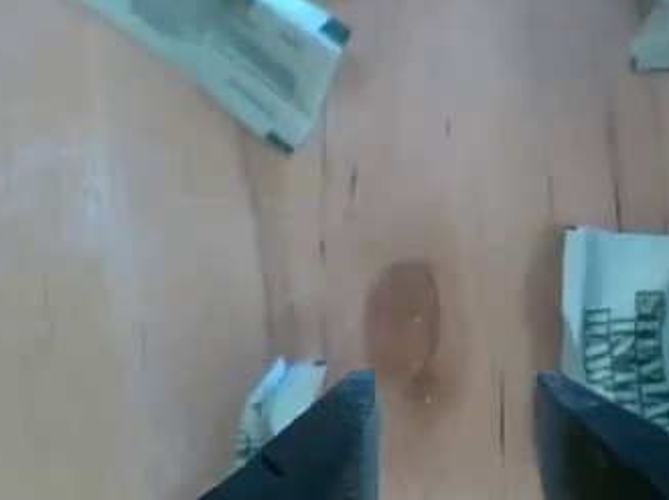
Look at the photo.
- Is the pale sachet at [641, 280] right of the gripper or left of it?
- I'm going with right.
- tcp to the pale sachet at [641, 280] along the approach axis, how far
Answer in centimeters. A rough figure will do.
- Roughly 3 centimeters ahead of the tips.
